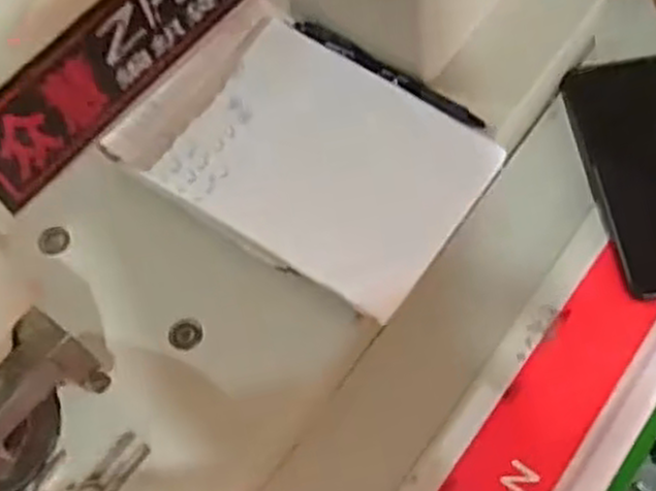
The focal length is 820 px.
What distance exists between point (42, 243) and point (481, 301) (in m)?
0.255

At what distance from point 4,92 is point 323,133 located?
0.245 meters

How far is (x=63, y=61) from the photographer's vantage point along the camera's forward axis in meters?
0.265

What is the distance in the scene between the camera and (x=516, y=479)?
0.433 meters

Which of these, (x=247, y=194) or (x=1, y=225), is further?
(x=247, y=194)

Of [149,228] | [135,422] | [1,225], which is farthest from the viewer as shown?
[149,228]

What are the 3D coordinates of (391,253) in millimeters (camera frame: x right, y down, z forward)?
(36, 4, 450)

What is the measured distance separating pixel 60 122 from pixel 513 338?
0.292 m

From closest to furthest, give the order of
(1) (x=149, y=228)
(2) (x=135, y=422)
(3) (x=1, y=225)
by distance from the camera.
(3) (x=1, y=225) → (2) (x=135, y=422) → (1) (x=149, y=228)

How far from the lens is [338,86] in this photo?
1.602 ft

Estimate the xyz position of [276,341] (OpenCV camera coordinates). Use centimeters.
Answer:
(-2.6, 5.1, 43.6)

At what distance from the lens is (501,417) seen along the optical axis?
45.1cm

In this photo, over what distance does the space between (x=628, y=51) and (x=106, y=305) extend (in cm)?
37.2

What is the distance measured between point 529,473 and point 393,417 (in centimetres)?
8.2

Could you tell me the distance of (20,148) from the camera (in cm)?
27.1

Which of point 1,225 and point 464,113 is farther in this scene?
point 464,113

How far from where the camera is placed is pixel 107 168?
1.572ft

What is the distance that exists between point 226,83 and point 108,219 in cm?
10.8

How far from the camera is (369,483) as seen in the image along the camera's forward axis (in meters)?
0.447

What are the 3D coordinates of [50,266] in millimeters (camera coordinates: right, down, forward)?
(-151, 12, 466)

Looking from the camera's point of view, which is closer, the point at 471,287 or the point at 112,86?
the point at 112,86

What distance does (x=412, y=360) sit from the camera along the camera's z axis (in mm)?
479

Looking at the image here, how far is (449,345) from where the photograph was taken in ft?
1.574
